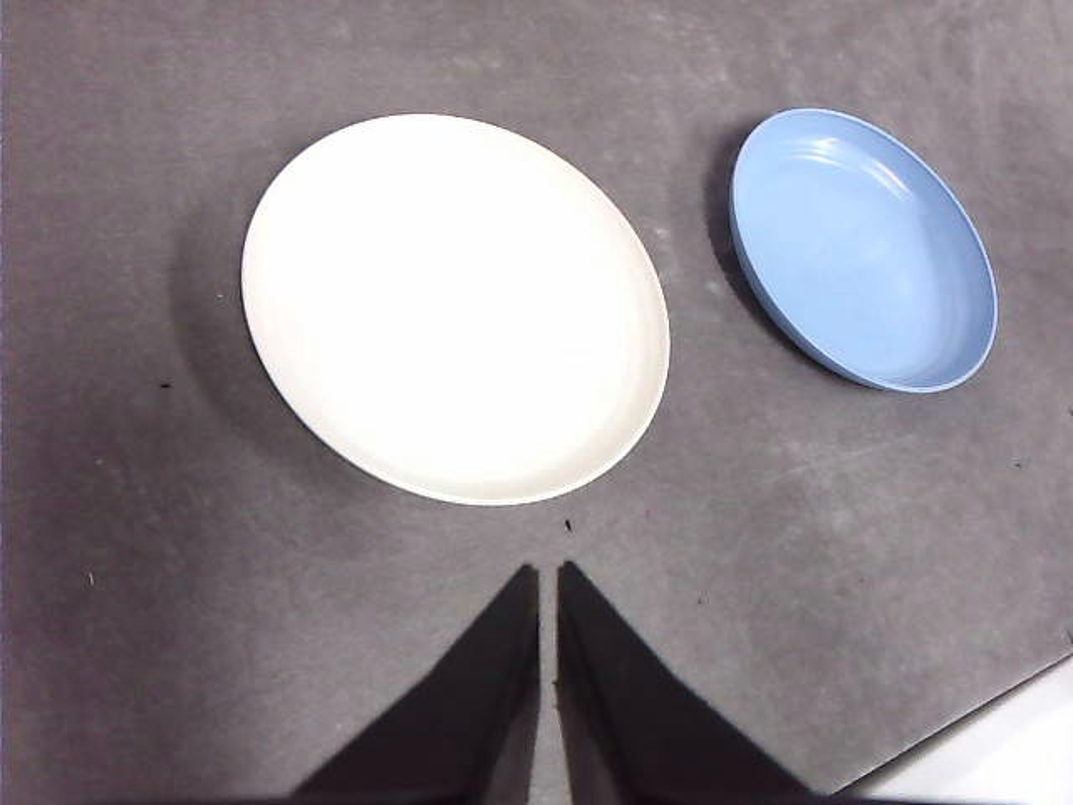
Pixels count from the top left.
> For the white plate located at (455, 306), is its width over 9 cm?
Yes.
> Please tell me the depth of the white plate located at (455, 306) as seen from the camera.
37.1 cm or so.
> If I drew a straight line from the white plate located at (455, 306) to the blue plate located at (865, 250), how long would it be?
Estimated: 28.8 cm.
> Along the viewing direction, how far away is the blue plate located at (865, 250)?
The camera is 49.9 cm from the blue plate located at (865, 250).
